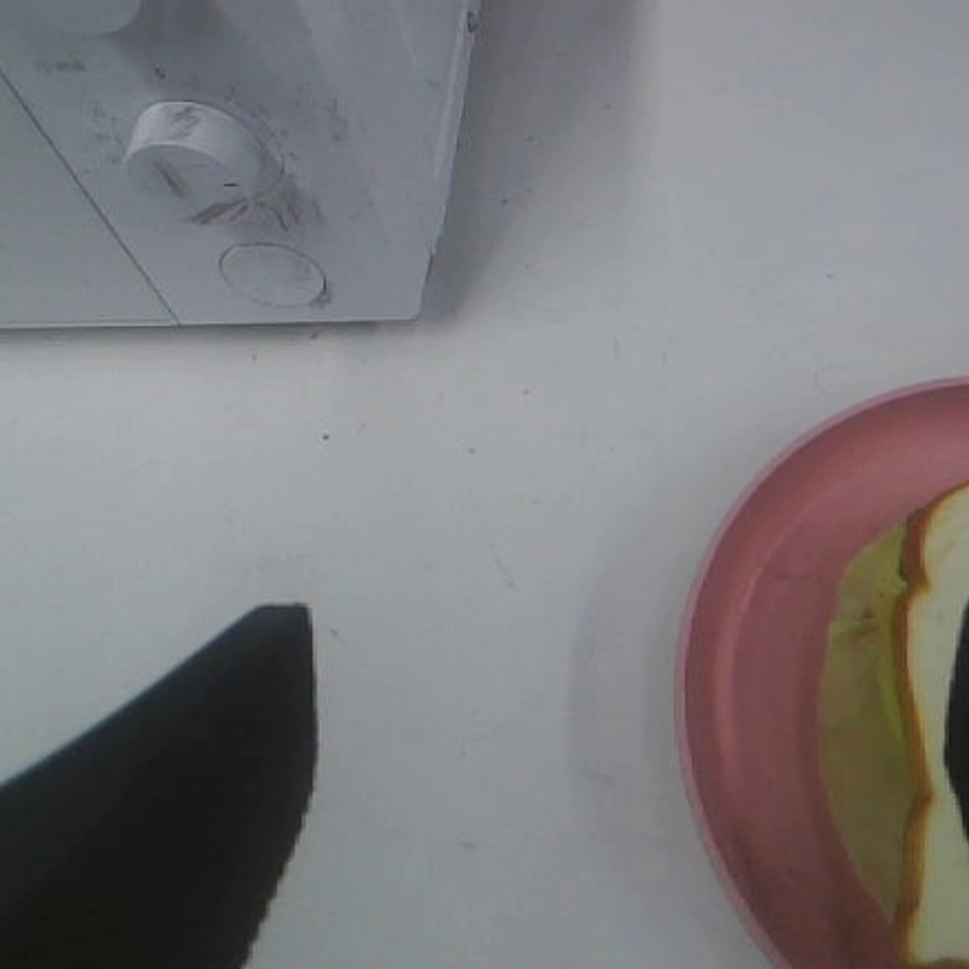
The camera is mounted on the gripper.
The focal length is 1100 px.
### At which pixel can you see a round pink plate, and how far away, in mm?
[726, 637], 344mm

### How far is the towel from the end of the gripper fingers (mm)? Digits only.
Not found

